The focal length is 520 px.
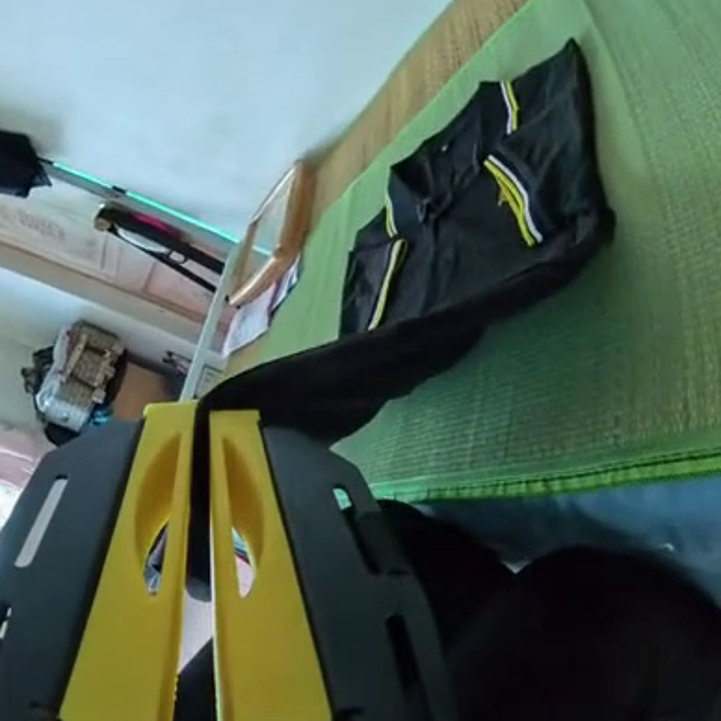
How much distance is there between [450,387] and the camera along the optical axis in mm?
684

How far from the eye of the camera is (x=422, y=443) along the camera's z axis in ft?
2.254

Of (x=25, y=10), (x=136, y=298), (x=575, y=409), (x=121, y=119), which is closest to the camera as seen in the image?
(x=575, y=409)

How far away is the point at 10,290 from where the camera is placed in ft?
9.531

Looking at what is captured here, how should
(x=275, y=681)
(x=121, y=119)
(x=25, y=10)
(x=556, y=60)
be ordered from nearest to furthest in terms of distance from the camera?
(x=275, y=681) → (x=556, y=60) → (x=25, y=10) → (x=121, y=119)

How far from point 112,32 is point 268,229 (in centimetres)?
80.3

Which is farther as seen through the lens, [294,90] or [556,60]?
[294,90]

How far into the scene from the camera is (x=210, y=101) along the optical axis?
153.5 cm

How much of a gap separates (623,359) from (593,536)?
163 mm

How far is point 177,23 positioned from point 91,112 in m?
0.543

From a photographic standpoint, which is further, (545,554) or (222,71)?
(222,71)

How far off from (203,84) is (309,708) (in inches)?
68.72

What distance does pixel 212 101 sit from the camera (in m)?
1.535

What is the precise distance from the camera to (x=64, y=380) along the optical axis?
292.0cm

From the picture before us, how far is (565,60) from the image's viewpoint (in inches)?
27.61

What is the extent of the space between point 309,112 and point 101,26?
68.5 centimetres

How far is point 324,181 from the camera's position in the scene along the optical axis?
1.611 meters

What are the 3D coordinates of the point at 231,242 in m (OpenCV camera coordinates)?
(-0.540, -0.520, 2.203)

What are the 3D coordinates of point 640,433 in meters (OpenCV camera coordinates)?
(0.241, 0.055, 0.425)

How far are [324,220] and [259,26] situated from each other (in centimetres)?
57.4

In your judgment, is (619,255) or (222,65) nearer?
(619,255)

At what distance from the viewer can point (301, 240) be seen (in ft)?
5.166

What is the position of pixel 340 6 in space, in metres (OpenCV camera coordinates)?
(0.008, -0.909, 1.212)
